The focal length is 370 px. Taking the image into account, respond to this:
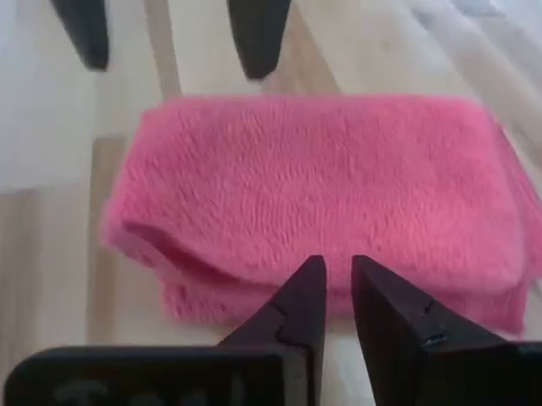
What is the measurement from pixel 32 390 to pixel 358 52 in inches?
9.82

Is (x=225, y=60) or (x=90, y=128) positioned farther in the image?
(x=225, y=60)

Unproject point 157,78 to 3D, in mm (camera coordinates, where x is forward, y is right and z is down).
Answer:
(215, -64, -71)

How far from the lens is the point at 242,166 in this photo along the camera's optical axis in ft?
0.48

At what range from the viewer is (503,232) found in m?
0.13

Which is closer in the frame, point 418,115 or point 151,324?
point 151,324

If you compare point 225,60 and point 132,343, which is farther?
point 225,60

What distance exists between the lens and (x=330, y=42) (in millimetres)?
246

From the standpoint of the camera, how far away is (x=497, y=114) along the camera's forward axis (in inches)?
8.43

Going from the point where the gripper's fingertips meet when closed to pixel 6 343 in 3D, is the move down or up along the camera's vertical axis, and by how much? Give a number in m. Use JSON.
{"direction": "down", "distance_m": 0.029}

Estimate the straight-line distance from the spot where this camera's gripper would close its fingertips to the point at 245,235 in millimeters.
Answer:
38

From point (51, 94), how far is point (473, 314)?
0.23 m

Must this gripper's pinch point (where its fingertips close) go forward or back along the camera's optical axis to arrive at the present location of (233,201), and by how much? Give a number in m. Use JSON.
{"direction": "forward", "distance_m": 0.030}

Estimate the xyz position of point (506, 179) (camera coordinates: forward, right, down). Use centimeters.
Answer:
(14.8, 10.1, -1.0)

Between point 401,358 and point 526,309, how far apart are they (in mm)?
116

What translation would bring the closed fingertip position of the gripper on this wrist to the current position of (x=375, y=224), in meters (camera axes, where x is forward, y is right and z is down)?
(0.026, 0.018, -0.011)

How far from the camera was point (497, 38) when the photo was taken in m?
0.26

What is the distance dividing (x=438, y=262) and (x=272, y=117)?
8.9 cm

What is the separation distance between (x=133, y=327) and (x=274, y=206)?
0.219ft

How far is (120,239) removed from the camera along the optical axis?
0.13 meters

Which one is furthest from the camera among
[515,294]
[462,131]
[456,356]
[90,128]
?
[90,128]

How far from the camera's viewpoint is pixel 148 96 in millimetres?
206

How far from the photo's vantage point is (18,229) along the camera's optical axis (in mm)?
157

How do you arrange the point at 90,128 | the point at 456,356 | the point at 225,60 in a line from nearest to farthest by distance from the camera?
the point at 456,356, the point at 90,128, the point at 225,60

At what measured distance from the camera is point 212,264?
0.417 feet

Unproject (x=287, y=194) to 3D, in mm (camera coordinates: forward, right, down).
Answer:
(140, 6, -3)

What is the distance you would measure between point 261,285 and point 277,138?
0.204 feet
